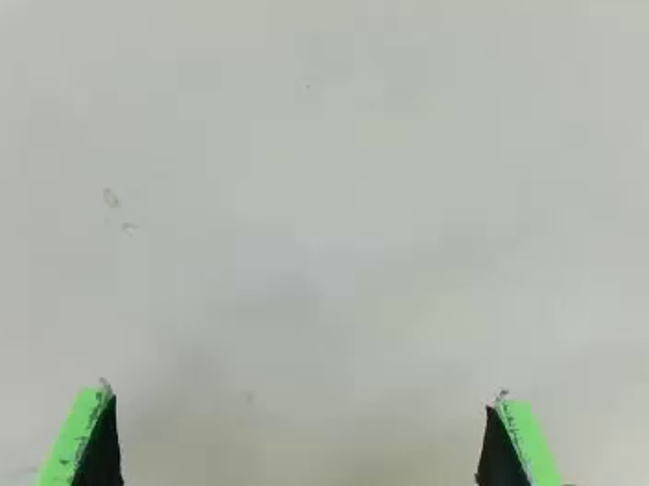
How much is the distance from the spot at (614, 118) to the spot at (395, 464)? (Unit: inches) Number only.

6.1

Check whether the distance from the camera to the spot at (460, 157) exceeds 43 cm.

No.

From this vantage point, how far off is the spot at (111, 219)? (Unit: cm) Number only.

24.6

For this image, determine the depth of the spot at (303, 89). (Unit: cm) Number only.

24.7

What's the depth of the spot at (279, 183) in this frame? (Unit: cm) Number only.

24.4

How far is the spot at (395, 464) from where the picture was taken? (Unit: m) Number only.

0.232

